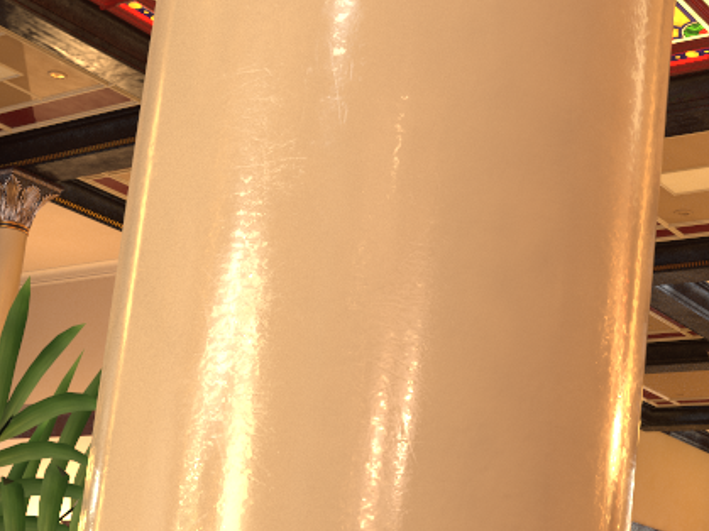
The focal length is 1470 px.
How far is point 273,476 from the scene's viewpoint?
0.78 metres

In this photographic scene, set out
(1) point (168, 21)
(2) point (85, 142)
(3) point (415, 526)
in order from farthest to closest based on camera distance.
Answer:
(2) point (85, 142) → (1) point (168, 21) → (3) point (415, 526)

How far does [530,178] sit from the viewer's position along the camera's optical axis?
2.77 feet

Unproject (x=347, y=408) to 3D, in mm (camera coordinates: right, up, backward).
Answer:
(-2, -77, -787)

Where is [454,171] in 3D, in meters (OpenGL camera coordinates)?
(0.06, 0.05, -0.83)

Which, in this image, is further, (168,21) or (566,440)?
(168,21)

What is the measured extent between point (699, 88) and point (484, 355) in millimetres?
11452

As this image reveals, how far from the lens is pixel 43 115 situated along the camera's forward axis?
1442 centimetres

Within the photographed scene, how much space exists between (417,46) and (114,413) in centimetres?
27

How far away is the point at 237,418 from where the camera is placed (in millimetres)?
801

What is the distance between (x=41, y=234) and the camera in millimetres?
18615

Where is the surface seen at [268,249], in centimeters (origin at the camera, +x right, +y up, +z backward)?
(-5, 1, -83)

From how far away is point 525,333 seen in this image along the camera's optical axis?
82 centimetres

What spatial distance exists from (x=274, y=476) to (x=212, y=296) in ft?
0.37

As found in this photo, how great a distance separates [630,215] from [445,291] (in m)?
0.15

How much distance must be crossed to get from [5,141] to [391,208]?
14.7 m

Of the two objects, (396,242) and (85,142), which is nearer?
(396,242)

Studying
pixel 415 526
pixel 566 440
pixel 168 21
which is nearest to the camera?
pixel 415 526

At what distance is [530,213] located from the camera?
84 centimetres

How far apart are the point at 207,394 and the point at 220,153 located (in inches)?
5.6

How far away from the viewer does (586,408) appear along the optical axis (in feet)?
2.75

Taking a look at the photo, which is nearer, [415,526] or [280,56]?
[415,526]

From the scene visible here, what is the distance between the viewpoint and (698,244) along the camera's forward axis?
15.7 m
